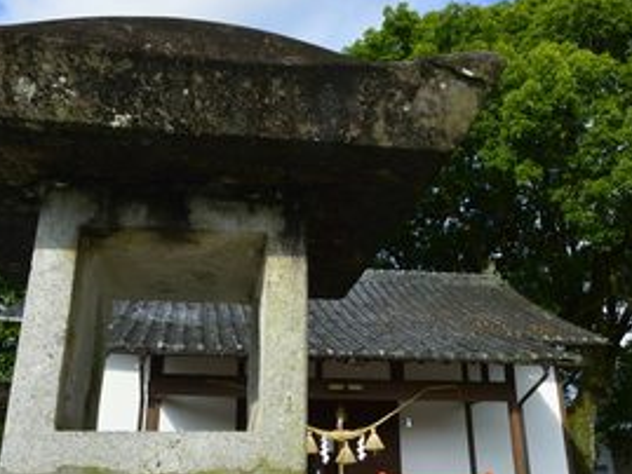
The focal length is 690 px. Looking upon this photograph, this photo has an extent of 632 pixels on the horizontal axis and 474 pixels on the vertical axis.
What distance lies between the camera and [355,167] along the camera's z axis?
1.89 meters

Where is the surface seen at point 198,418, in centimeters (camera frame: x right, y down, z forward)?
(-193, 302, 1118)

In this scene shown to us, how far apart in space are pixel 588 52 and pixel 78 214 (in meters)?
14.3

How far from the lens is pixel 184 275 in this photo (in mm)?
2277

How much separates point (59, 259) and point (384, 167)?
2.99ft

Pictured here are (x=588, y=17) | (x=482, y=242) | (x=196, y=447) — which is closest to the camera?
(x=196, y=447)

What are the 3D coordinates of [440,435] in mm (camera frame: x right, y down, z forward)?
(2237, 3569, 12001)

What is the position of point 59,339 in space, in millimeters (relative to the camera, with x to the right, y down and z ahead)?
(-666, 270, 1802)

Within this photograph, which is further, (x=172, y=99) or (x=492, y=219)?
(x=492, y=219)

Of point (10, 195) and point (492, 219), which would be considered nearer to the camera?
point (10, 195)

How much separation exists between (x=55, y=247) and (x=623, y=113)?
45.6 feet

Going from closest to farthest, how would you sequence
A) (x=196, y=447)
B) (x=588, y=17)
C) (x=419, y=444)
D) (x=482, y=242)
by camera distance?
(x=196, y=447) < (x=419, y=444) < (x=588, y=17) < (x=482, y=242)

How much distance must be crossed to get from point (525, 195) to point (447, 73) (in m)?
15.2

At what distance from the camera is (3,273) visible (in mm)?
2573

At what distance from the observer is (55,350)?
1788 millimetres

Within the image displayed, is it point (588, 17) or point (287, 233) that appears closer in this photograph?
point (287, 233)

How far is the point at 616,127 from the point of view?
13.6 metres

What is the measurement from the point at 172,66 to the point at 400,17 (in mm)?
17135

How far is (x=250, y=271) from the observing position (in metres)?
2.24

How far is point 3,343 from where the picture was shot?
19.2 m

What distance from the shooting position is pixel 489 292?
1570 centimetres

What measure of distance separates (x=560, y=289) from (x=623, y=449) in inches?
636

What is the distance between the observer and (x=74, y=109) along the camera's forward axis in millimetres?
1700
